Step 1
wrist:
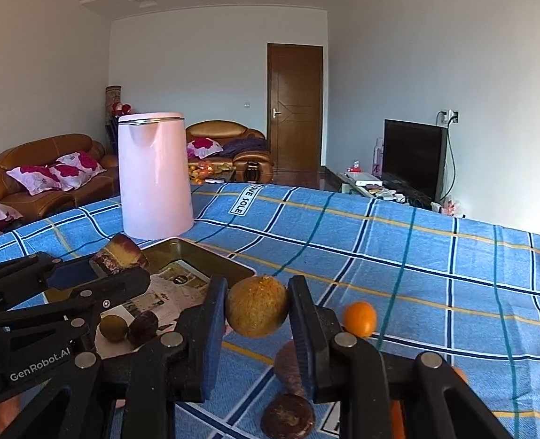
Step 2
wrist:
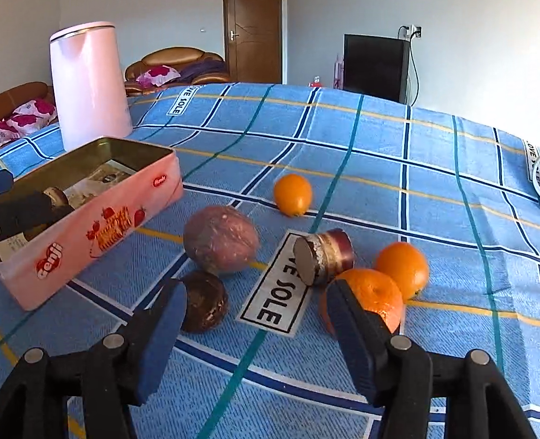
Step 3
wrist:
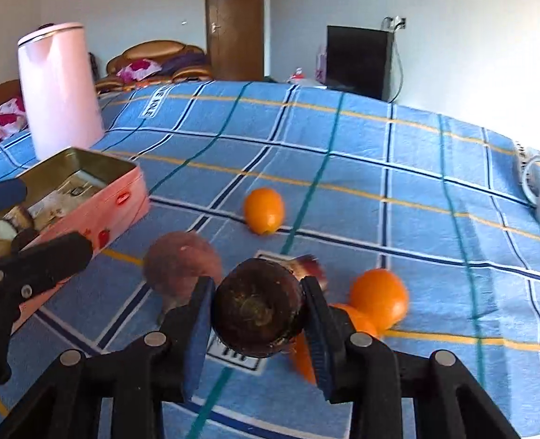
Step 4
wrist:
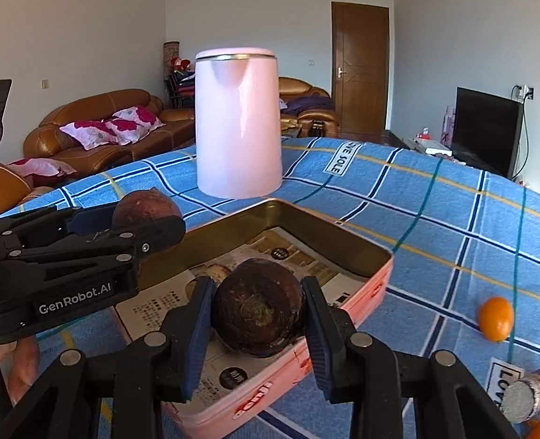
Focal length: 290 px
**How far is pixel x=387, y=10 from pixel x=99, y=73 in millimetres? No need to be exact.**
4101

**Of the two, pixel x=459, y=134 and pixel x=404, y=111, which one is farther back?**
pixel x=404, y=111

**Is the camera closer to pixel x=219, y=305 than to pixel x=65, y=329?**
yes

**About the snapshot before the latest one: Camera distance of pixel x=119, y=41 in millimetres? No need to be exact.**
3152

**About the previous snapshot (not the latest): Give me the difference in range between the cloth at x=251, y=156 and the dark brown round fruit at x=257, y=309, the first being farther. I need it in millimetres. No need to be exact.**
253

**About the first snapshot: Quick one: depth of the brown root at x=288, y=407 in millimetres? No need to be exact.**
170

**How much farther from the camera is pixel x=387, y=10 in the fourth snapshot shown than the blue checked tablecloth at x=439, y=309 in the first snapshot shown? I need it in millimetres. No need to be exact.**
2930

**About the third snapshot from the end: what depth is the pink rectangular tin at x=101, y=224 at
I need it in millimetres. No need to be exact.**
202

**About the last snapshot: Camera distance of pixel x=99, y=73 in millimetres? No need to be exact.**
2632

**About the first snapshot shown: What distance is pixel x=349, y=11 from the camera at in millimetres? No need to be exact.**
2828

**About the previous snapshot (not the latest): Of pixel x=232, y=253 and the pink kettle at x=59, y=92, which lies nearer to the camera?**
pixel x=232, y=253

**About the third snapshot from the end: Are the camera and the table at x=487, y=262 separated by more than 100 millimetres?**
yes

